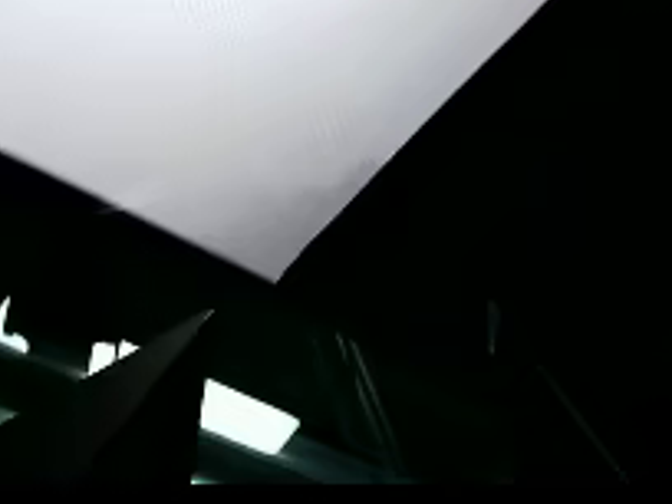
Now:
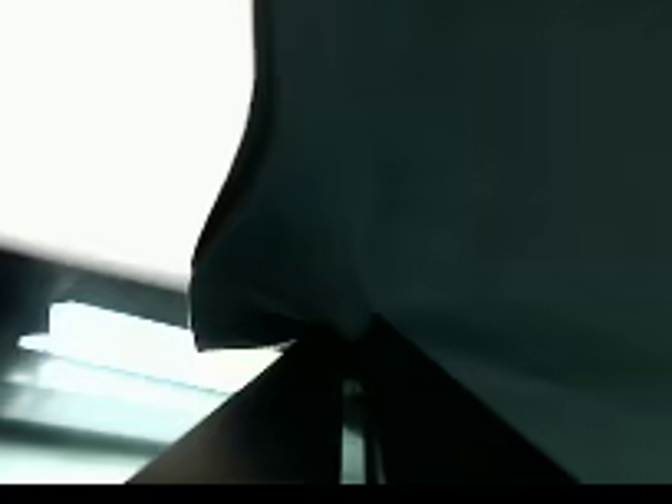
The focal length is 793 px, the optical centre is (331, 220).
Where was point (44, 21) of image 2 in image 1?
[367, 127]
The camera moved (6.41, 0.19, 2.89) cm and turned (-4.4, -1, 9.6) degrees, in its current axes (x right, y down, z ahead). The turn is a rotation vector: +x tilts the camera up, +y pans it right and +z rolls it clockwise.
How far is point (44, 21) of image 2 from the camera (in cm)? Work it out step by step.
Same point in image 1: (367, 127)
Lens distortion: small
Without the rotation = (367, 127) rotated by (4.4, 1, -9.6) degrees = (360, 59)
Parallax in x = 360 − 44 = 316 px
Pixels from centre = 360 − 331 = 29 px
Depth = (focal length × move right − pixels from centre × move ahead) ÷ parallax = (793 × 6.41 − 29 × 2.89) ÷ 316 = (5083.13 − 83.81) ÷ 316 = 4999.32 ÷ 316 = 15.8 cm
